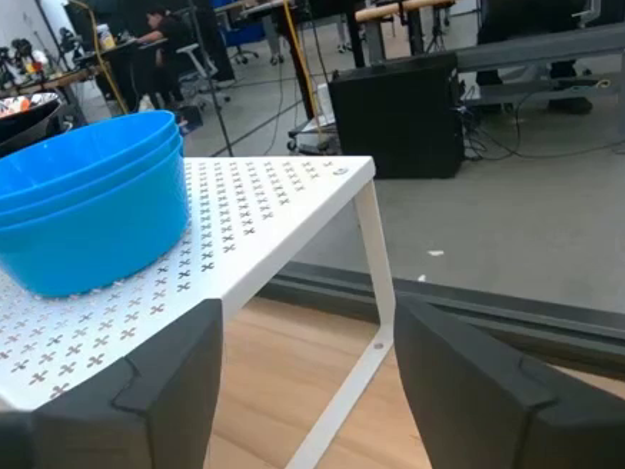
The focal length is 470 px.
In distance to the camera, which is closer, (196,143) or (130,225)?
(130,225)

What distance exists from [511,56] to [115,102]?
4.003m

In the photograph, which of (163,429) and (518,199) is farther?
(518,199)

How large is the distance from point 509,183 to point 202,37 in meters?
3.214

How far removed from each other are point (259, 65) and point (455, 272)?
579.0 centimetres

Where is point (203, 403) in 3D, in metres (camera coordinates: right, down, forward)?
(-0.020, 0.031, 0.083)

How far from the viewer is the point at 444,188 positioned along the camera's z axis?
257.1 cm

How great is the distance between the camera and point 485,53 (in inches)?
99.68

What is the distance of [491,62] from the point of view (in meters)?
2.543

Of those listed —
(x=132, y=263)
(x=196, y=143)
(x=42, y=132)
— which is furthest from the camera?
(x=196, y=143)

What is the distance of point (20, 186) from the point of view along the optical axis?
250 mm

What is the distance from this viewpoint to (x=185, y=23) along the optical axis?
422.9 cm

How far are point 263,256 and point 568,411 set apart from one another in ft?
0.533

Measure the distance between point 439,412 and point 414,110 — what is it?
2567mm

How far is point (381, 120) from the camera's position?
8.533 feet

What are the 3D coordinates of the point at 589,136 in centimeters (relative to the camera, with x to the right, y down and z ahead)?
(151.5, -53.8, 269.3)

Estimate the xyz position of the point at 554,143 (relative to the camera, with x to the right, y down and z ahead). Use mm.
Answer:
(1343, -508, 2727)

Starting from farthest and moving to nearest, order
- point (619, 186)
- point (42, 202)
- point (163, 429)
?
point (619, 186) → point (42, 202) → point (163, 429)

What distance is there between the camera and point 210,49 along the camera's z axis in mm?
4449

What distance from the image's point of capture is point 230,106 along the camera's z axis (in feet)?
17.273

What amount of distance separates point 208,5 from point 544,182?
11.274 ft

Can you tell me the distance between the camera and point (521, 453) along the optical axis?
6.5cm

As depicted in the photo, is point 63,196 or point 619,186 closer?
point 63,196
